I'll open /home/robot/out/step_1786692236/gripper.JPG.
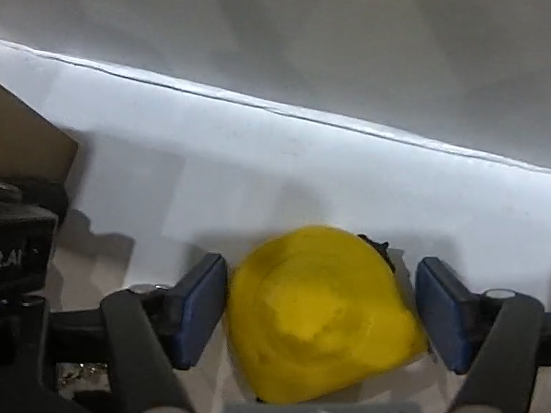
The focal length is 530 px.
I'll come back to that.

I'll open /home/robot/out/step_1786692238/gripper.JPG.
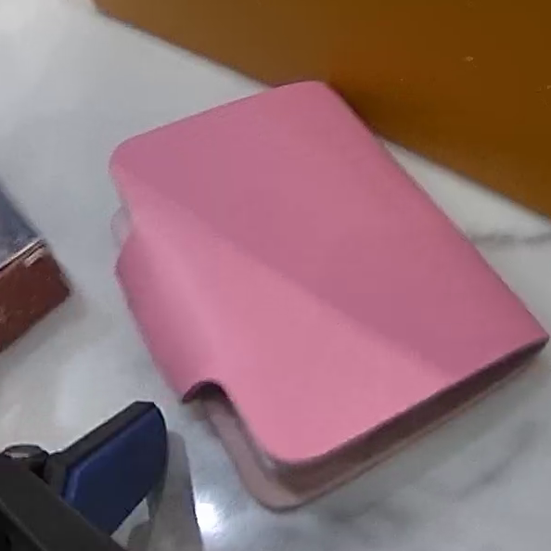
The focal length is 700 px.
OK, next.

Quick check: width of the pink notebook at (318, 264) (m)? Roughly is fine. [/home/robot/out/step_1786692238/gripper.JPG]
Close to 0.08 m.
